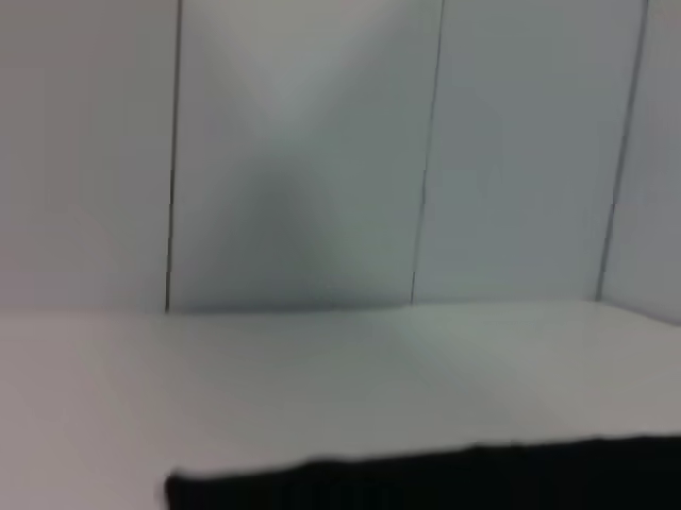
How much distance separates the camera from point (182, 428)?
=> 543 mm.
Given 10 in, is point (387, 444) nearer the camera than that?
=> No.
